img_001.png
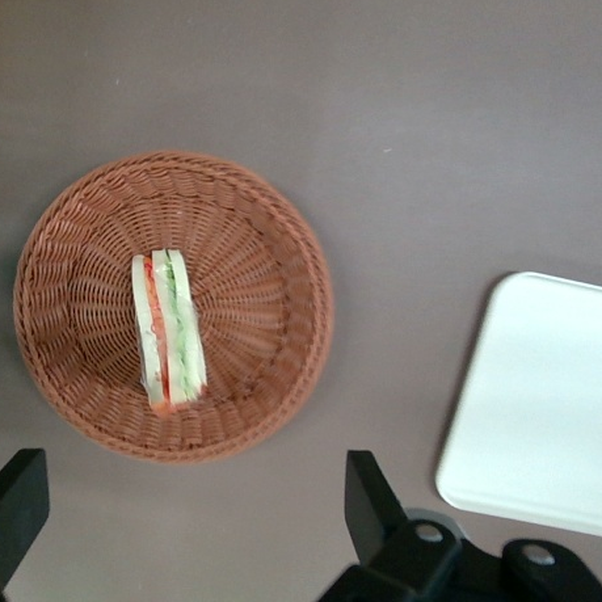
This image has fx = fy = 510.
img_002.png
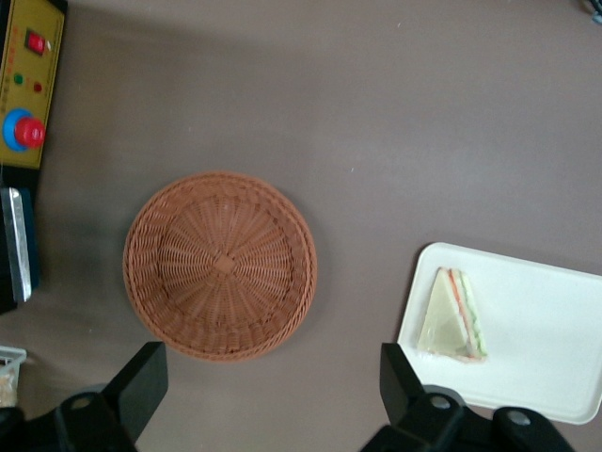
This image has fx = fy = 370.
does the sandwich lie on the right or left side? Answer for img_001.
Left
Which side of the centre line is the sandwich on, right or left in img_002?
Right
